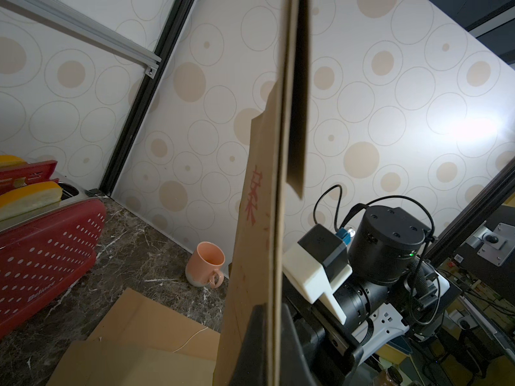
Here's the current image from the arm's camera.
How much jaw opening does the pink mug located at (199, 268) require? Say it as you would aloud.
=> ten centimetres
